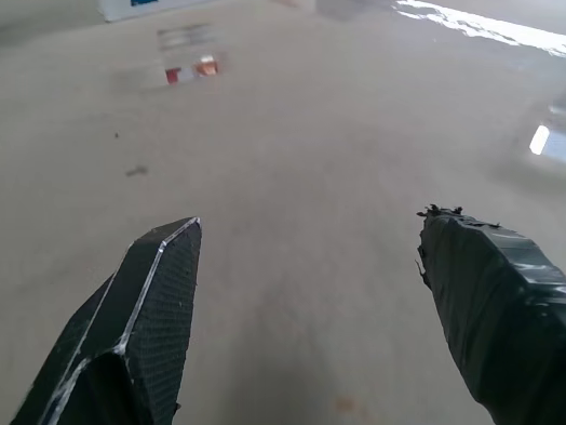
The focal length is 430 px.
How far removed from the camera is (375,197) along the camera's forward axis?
6.00 inches

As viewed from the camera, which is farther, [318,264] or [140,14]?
[140,14]

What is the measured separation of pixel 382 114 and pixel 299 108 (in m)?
0.04

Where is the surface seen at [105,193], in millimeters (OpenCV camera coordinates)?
(-71, -8, 166)

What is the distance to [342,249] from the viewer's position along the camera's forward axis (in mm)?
138

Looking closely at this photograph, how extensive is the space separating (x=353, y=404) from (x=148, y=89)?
18.3 centimetres

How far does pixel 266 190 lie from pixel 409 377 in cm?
8.1

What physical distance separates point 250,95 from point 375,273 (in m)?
0.12

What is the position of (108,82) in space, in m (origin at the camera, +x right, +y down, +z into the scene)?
(-0.097, -0.072, 0.230)

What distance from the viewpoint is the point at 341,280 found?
0.13 metres

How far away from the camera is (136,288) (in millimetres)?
69

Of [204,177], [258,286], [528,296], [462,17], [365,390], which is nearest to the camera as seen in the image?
[528,296]

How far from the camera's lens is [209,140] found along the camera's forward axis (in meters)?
0.18

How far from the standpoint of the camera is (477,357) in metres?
0.08

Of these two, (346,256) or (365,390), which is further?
(346,256)

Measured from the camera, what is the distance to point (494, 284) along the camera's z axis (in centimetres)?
7.3

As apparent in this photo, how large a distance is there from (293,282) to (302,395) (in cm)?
3.4

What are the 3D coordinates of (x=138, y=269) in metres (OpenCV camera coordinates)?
(-0.025, 0.010, 0.072)

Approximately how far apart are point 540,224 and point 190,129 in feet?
0.47

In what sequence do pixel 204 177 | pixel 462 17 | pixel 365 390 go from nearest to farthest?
pixel 365 390
pixel 204 177
pixel 462 17

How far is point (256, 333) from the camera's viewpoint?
12.0 cm

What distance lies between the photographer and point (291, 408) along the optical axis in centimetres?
10.5

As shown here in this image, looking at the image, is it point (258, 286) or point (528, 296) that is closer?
point (528, 296)
